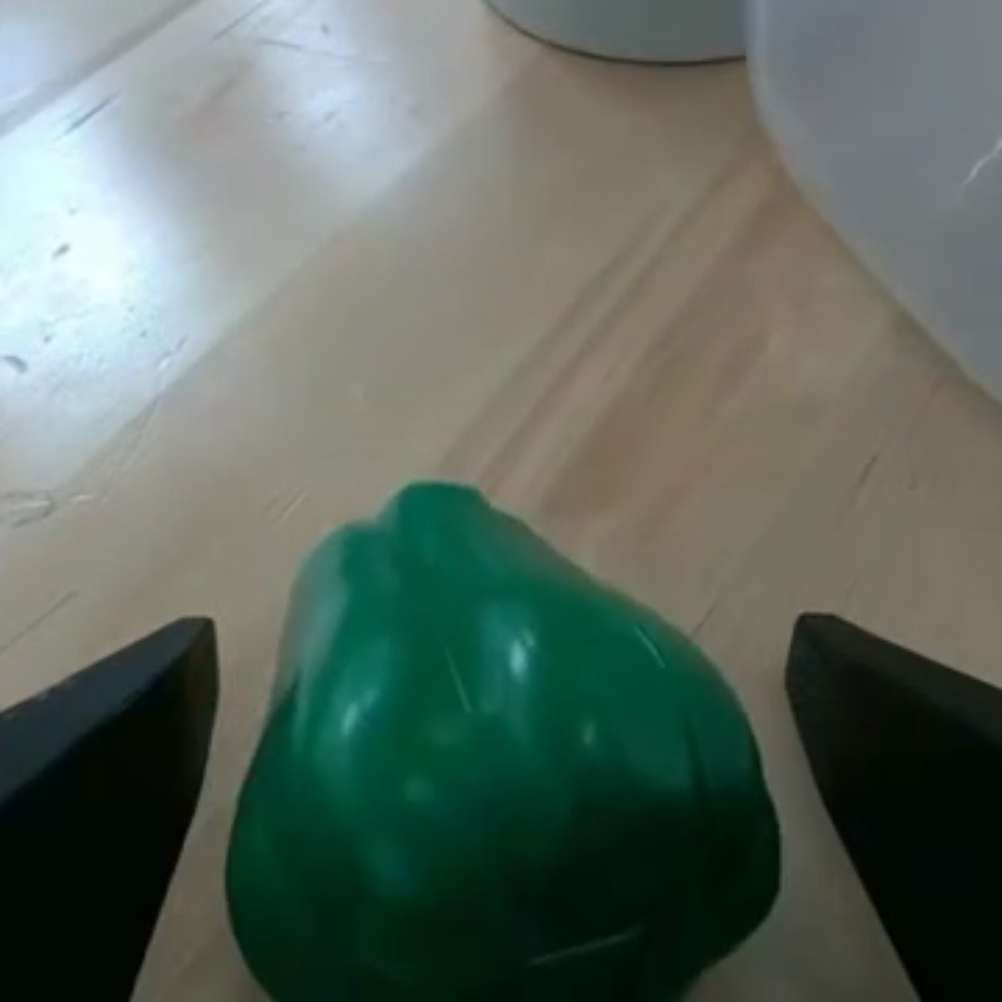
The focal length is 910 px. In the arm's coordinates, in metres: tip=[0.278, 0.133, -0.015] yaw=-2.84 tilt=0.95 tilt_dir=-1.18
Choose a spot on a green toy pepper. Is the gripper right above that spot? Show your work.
Green toy pepper: pixel (499, 752)
Where the gripper would land: (522, 666)
Error right in the image: about -0.001 m
Error up in the image: about -0.022 m
Image right, in the arm's axes = (cos(yaw), sin(yaw)) = (cos(-2.84), sin(-2.84)) = (-0.955, -0.297)
Image up, in the arm's axes = (-sin(yaw), cos(yaw)) = (0.297, -0.955)
Move = error right * image right + error up * image up = -0.001 * (-0.955, -0.297) + (-0.022) * (0.297, -0.955) = (-0.006, 0.021) m
Target = tip + move = (0.278, 0.133) + (-0.006, 0.021) = (0.272, 0.154) m
Length of the move = sqrt((-0.006)^2 + 0.021^2) = 0.022 m
Lined up (within 0.02 m)? 0.022 >= 0.02, so no
